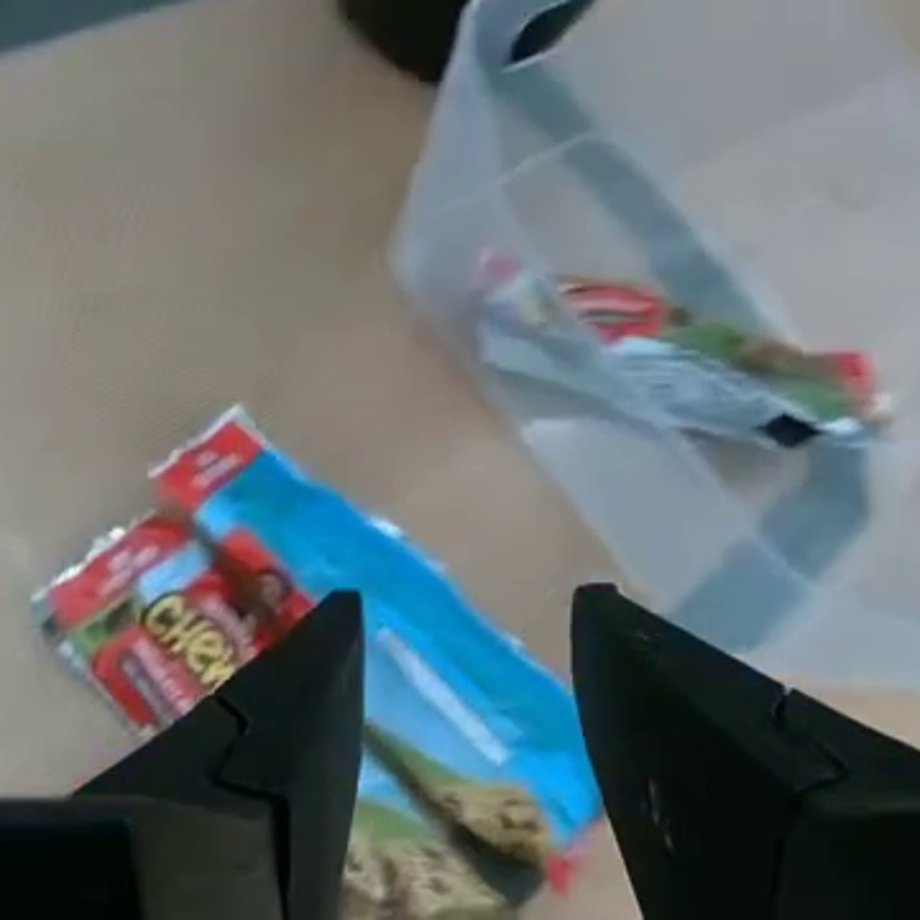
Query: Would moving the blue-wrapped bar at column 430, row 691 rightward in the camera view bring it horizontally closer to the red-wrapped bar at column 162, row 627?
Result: no
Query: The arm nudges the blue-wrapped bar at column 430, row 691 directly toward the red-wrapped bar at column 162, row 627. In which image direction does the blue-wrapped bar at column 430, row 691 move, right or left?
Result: left
